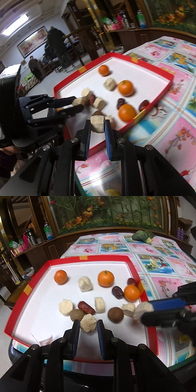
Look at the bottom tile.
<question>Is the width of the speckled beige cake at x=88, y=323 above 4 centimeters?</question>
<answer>No.</answer>
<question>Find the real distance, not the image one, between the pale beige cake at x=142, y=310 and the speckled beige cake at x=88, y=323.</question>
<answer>71 millimeters.</answer>
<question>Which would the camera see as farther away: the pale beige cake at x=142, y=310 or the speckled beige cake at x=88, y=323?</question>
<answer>The speckled beige cake.</answer>
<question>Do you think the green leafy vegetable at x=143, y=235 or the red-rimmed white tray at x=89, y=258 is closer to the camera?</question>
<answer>The red-rimmed white tray.</answer>
